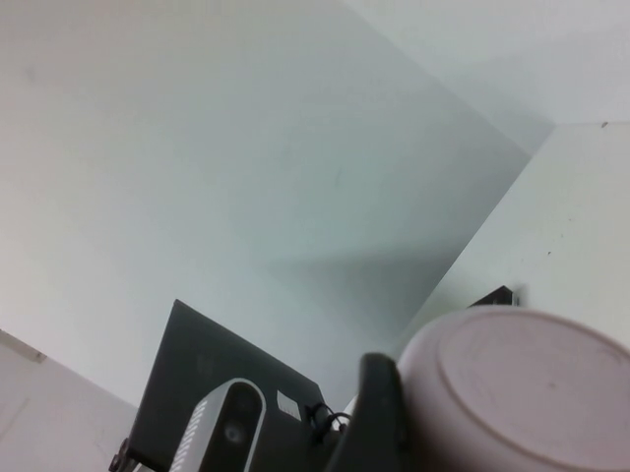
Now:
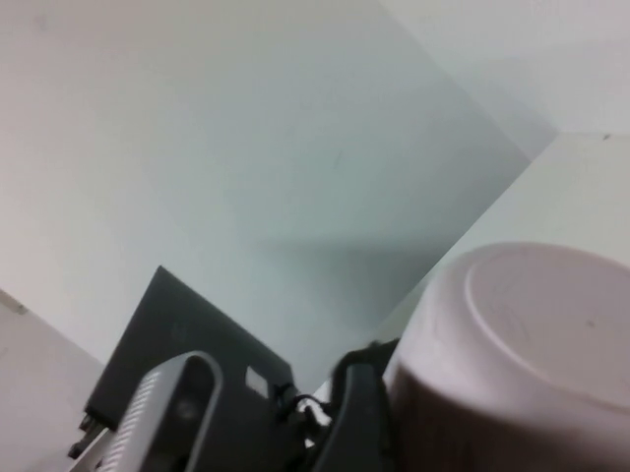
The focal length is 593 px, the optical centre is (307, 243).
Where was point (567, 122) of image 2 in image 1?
[564, 114]
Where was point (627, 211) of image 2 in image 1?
out of view
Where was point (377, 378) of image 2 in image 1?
on the gripper
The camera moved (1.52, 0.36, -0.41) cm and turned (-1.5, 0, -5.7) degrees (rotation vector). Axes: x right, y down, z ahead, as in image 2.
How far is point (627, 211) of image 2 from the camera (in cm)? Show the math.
Same point in image 1: out of view, so can't triangulate
Depth by eye ≈ 78.5 cm
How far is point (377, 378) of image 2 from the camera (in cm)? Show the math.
Same point in image 1: it moves with the camera, so can't triangulate
Depth by eye ≈ 10.4 cm
